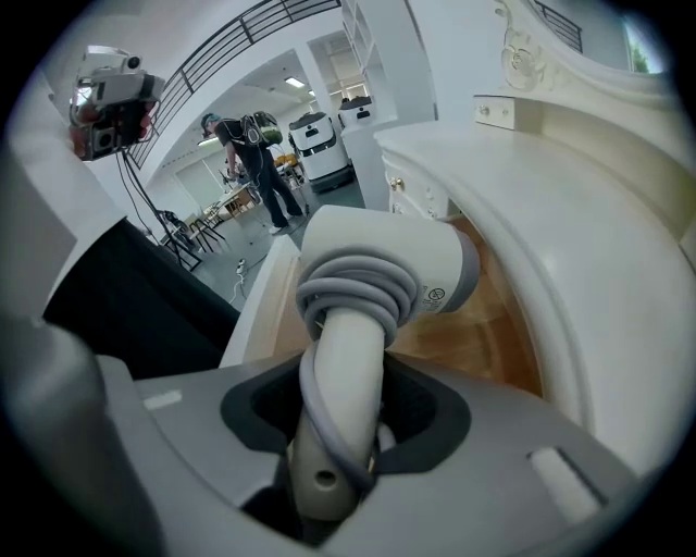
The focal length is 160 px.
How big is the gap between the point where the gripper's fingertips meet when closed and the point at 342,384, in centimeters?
3.7

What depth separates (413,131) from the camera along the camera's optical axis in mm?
355

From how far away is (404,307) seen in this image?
95 mm

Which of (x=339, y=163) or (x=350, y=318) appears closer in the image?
(x=350, y=318)

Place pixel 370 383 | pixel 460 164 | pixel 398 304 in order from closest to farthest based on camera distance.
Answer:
1. pixel 370 383
2. pixel 398 304
3. pixel 460 164

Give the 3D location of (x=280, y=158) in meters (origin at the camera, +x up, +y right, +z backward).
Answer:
(2.558, -1.511, -3.025)

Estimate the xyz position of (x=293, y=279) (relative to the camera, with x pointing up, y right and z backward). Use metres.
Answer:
(-0.006, -0.069, -0.199)

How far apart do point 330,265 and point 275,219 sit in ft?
6.726

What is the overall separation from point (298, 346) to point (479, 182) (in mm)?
242

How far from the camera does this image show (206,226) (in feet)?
8.409

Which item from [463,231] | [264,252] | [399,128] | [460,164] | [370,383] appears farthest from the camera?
[264,252]

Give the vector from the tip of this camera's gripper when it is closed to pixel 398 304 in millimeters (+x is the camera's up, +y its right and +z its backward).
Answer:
(35, 37, 12)

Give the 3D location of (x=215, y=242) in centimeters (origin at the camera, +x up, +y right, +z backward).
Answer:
(65.2, -267.6, -275.6)

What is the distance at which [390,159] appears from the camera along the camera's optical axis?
35.1 centimetres

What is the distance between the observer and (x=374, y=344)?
0.083 meters

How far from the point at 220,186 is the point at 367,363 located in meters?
5.378

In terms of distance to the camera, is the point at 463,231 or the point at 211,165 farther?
the point at 211,165

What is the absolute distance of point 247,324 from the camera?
135 millimetres

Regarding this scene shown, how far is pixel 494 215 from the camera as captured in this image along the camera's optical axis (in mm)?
89

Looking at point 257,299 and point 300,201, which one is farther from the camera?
point 300,201

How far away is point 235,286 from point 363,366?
1915 mm

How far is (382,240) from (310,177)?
2588 millimetres

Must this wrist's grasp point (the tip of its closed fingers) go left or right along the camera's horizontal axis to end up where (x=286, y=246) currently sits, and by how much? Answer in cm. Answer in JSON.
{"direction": "left", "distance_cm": 7.6}

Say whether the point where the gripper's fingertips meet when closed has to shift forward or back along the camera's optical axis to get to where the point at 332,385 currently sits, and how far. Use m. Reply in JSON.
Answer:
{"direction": "back", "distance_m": 0.037}

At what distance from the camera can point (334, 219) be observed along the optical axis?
10.0cm

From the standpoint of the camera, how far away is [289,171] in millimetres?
2949

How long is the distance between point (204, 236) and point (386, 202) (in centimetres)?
345.6
